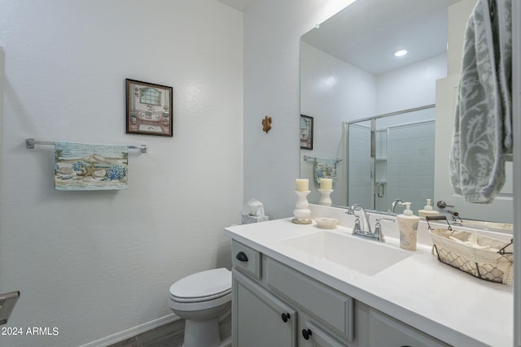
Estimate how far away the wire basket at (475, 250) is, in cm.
72.9
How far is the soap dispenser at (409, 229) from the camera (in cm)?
95.6
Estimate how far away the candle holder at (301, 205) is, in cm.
145.2
